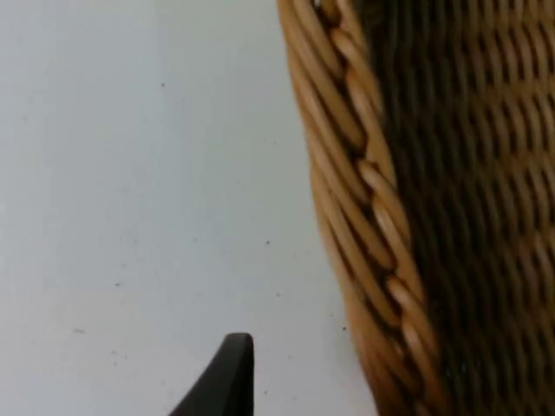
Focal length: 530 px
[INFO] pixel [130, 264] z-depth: 155mm
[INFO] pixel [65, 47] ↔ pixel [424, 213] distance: 116mm
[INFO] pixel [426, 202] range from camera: 164mm
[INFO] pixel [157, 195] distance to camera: 157mm
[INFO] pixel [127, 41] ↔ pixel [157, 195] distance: 46mm
